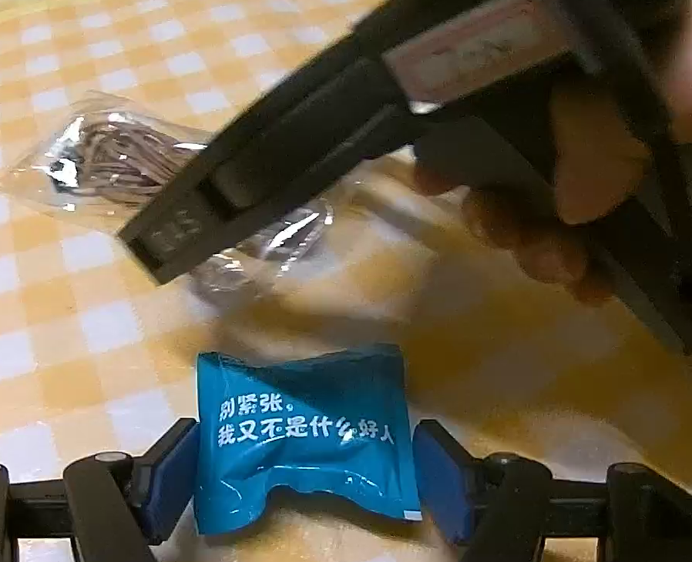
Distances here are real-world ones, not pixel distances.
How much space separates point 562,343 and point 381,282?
0.233 feet

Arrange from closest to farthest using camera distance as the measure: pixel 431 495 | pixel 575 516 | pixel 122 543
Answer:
pixel 122 543 → pixel 575 516 → pixel 431 495

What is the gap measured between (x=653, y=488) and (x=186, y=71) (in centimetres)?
28.8

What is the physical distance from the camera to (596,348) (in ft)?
0.654

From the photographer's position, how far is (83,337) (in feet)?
0.600

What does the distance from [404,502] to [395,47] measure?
0.329 feet

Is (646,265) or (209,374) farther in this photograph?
(209,374)

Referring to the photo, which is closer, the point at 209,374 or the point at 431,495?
the point at 431,495

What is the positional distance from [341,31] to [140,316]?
220 millimetres

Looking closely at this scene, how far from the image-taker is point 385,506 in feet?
0.426

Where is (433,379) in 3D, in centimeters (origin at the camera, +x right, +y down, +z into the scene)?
(2.9, 3.2, 18.8)

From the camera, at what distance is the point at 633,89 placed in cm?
7.6

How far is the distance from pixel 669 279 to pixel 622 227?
0.017m

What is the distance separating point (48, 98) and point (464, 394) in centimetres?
25.2

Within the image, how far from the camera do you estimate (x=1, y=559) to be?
0.062m

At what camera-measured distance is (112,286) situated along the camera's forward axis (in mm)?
199

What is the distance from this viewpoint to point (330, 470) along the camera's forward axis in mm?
132

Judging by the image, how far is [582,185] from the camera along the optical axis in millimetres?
108

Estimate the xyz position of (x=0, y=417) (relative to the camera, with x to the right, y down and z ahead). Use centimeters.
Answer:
(-11.0, 4.4, 15.7)

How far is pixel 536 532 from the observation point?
76 millimetres

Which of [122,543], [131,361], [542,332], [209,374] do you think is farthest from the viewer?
[542,332]

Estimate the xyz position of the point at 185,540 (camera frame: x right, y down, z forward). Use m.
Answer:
(-0.044, 0.071, 0.143)

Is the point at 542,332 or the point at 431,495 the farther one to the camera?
the point at 542,332
